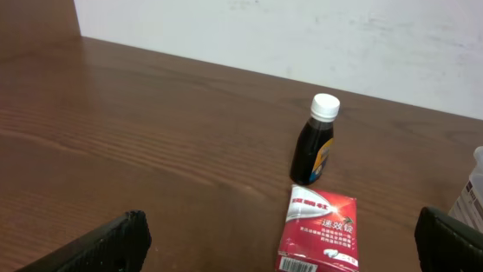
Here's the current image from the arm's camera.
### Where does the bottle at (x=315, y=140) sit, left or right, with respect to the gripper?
right

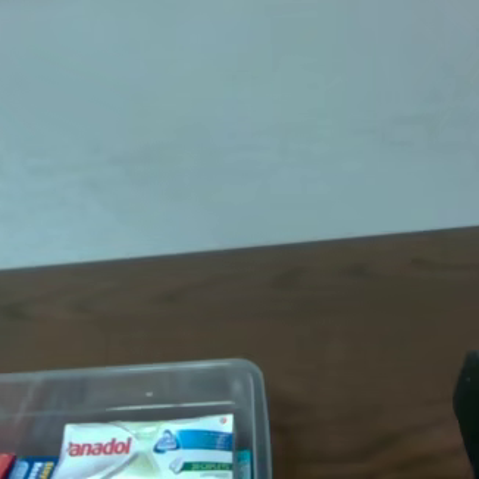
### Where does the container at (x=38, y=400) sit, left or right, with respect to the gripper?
left

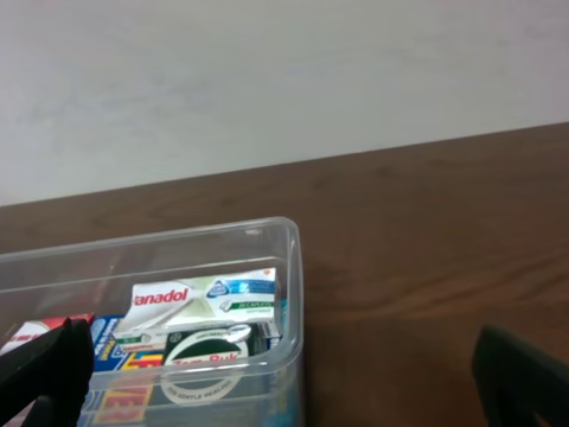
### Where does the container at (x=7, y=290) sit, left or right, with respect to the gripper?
left

